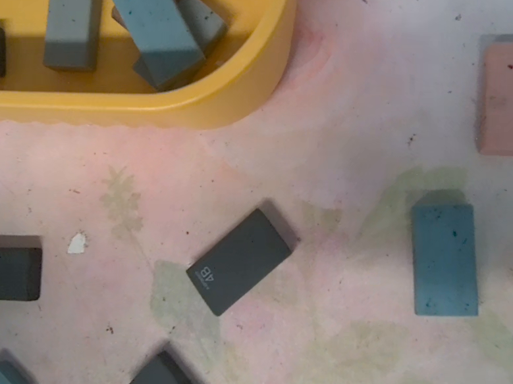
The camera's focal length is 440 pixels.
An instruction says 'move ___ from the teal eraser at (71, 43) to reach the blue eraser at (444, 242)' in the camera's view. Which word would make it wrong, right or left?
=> Left.
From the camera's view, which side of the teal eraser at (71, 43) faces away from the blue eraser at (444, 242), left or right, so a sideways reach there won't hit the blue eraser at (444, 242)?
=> Left.
